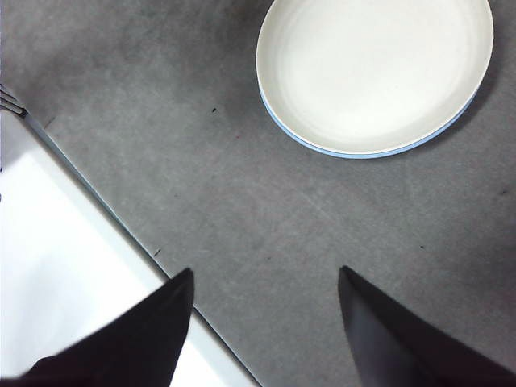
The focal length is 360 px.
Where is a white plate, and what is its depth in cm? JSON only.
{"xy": [375, 72], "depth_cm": 34.2}
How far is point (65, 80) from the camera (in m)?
0.445
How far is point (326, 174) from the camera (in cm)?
33.7
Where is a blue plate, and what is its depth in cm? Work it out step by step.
Pixel: (363, 154)
Endpoints: (257, 79), (483, 79)
Size in the image = 483 - 257 = 226 px
True size ≈ 19.1 cm
Distance = focal length · true size / size in the image = 360 · 19.1 / 226 = 30.4 cm
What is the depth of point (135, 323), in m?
0.085
